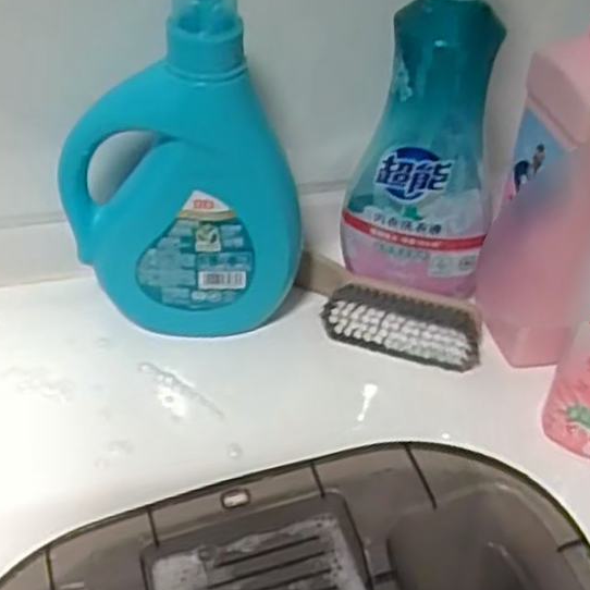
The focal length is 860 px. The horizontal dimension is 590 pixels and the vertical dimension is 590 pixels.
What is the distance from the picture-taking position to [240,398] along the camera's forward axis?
0.57 metres

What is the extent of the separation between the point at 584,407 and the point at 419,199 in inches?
6.64

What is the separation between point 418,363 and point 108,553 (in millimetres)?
245

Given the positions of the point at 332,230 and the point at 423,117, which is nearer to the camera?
the point at 423,117

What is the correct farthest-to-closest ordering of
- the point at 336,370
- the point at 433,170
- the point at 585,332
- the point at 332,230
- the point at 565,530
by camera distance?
the point at 332,230 > the point at 336,370 > the point at 433,170 > the point at 585,332 > the point at 565,530

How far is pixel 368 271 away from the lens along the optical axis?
0.62m

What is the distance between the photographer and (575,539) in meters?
0.44

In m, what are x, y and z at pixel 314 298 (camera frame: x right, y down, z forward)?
(0.014, 0.003, 0.641)

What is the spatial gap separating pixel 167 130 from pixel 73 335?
17.6 centimetres

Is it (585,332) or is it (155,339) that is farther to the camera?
(155,339)

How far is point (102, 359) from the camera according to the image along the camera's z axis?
577 mm

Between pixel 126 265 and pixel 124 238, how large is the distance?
1.8cm

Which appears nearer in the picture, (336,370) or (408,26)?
(408,26)

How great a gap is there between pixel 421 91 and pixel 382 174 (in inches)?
2.25

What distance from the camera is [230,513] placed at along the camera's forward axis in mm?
464

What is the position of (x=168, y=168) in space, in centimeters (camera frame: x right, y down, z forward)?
(-7.9, -7.9, 53.4)

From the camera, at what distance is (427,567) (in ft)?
1.66

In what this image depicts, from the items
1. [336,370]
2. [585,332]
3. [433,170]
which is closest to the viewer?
[585,332]

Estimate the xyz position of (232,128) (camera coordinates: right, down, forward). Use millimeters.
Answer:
(-38, -100, 519)

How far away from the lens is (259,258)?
564 millimetres

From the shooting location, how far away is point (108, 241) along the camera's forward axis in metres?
0.57

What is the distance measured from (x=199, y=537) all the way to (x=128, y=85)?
26.7cm

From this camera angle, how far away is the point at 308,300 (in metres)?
0.64
